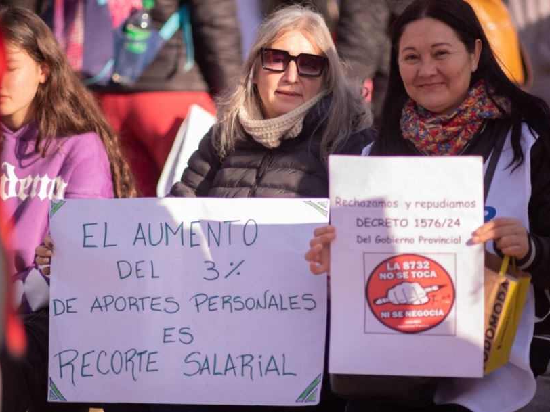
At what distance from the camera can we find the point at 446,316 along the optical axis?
16.1 ft

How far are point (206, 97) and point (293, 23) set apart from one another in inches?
105

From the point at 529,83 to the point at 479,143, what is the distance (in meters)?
3.40

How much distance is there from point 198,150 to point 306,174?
80cm

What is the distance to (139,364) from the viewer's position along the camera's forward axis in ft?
19.2

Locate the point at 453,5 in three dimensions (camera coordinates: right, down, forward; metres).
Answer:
(0.54, -0.61, 5.79)

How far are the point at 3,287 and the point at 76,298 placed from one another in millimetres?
2524

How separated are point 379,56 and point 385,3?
28cm

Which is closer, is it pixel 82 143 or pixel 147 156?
pixel 82 143

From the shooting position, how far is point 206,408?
5973mm

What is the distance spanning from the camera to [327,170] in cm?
651

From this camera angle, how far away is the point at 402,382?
16.7 ft

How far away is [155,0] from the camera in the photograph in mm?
9183

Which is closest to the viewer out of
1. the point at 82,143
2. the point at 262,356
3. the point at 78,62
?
the point at 262,356

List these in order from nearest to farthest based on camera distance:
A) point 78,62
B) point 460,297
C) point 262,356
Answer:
point 460,297
point 262,356
point 78,62

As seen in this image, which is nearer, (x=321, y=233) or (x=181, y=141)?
(x=321, y=233)

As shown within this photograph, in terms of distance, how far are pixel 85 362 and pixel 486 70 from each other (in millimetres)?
1529

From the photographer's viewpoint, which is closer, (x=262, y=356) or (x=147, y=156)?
(x=262, y=356)

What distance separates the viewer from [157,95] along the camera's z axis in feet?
30.4

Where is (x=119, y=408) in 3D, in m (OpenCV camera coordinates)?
(-0.51, 0.66, 6.18)

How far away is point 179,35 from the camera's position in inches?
371

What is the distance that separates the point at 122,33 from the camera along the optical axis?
30.3 ft

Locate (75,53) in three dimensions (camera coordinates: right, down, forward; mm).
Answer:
(-968, -739, 9215)
